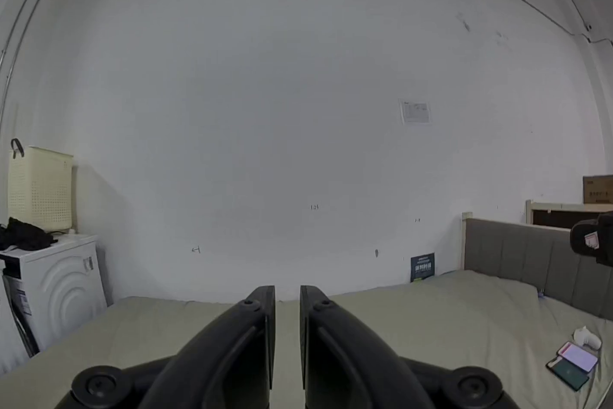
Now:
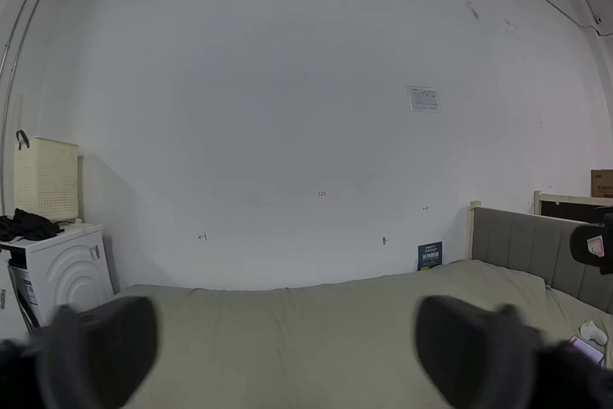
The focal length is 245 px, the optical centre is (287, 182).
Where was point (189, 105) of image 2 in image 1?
[184, 118]
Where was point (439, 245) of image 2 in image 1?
[431, 256]
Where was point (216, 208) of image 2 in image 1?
[209, 221]
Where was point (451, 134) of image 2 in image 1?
[442, 146]
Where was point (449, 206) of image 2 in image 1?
[441, 217]
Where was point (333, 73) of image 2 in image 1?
[326, 88]
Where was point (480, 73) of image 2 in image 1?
[471, 85]
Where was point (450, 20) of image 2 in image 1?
[441, 33]
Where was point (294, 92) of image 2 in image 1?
[287, 106]
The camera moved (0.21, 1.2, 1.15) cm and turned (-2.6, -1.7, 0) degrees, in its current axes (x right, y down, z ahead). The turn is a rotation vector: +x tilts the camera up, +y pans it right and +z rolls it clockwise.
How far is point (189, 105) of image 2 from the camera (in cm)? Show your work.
Same point in image 1: (184, 118)
Lens distortion: too large to triangulate
Depth by eye ~ 125.0 cm
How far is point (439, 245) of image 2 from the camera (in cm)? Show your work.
Same point in image 1: (431, 256)
Lens distortion: too large to triangulate
Depth by eye ~ 127.3 cm
